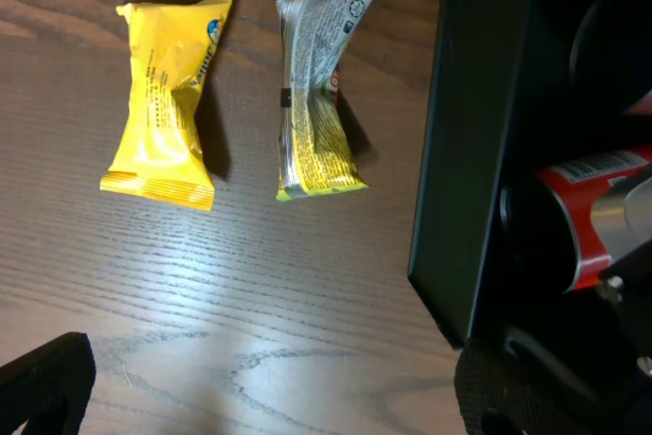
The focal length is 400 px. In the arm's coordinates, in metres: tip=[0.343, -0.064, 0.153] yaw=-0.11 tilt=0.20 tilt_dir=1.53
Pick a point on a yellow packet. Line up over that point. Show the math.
Yellow packet: pixel (159, 170)
Spot straight below the gripper: (274, 204)
Error right in the picture ≈ -0.063 m
Error up in the picture ≈ 0.025 m
Picture right, in the arm's axes = (cos(yaw), sin(yaw)) = (cos(-0.11), sin(-0.11)) = (0.994, -0.110)
Picture up, in the arm's axes = (-sin(yaw), cos(yaw)) = (0.110, 0.994)
Move = error right * picture right + error up * picture up = -0.063 * (0.994, -0.110) + 0.025 * (0.110, 0.994) = (-0.060, 0.032) m
Target = tip + move = (0.343, -0.064) + (-0.060, 0.032) = (0.283, -0.032) m
Distance to move = sqrt((-0.060)^2 + 0.032^2) = 0.068 m
Already lined up (within 0.02 m)? 0.068 >= 0.02, so no
